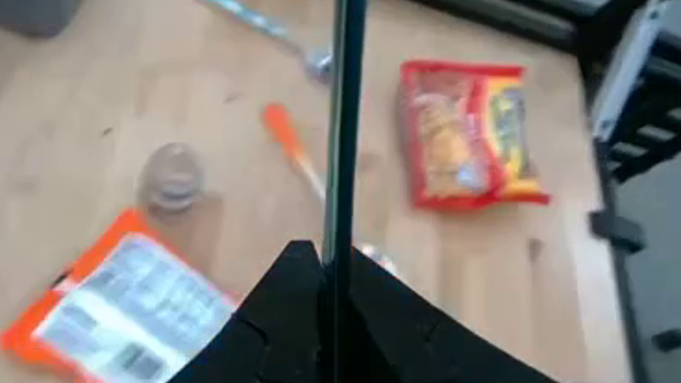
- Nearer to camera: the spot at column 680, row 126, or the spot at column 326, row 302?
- the spot at column 326, row 302
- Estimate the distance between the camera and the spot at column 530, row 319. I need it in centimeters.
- ~53.5 centimeters
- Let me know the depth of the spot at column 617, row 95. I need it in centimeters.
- ~66.3 centimeters
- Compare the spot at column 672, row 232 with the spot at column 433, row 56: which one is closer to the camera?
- the spot at column 433, row 56
